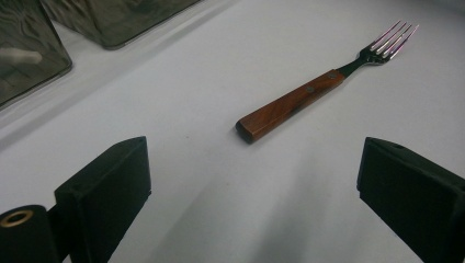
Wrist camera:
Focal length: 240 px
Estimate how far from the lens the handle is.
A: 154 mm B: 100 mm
A
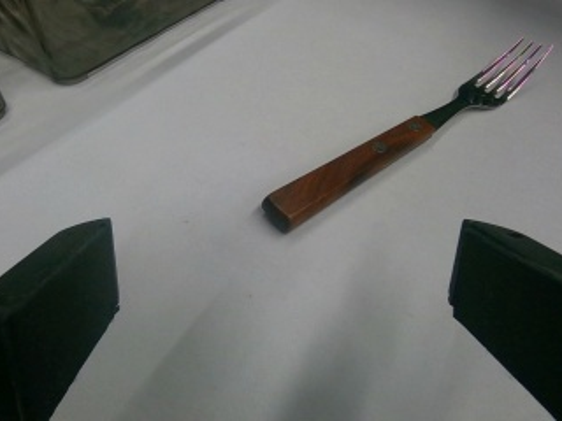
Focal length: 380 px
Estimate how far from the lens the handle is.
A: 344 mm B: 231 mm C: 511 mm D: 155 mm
D
